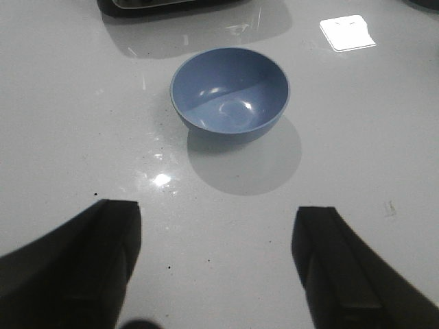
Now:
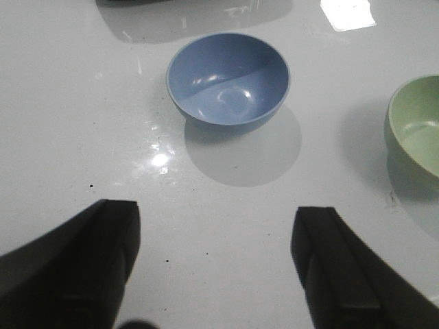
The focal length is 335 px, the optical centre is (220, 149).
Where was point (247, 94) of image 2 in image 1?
[248, 106]
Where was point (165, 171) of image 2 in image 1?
[168, 180]
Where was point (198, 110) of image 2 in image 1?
[201, 120]
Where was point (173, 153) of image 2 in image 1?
[176, 162]
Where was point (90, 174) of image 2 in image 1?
[94, 183]
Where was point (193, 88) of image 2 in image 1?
[195, 100]
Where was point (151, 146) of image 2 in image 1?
[155, 156]
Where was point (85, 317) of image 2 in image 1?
on the gripper
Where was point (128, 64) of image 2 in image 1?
[133, 77]
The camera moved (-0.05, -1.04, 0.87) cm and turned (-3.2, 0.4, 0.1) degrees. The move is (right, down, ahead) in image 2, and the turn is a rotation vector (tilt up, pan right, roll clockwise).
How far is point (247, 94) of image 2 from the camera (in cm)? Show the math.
Match in image 1: (248, 106)
Lens distortion: small
Corrected for the turn = (248, 106) rotated by (3.2, -0.4, -0.1) degrees = (246, 87)
Parallax in y = 87 - 94 = -7 px, too small to triangulate
Depth by eye ≈ 41.7 cm
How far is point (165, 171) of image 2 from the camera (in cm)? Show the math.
Match in image 1: (168, 180)
Lens distortion: small
Corrected for the turn = (168, 180) rotated by (3.2, -0.4, -0.1) degrees = (166, 161)
Parallax in y = 161 - 171 = -10 px
Pixels from centre = 161 - 149 = 12 px
Depth = (focal length · move down - pixels from centre · move ahead) / parallax = (335 · (-1.04) - 12 · 0.87) / (-10) = (-348.4 - 10.44) / (-10) = -358.84 / (-10) = 35.9 cm
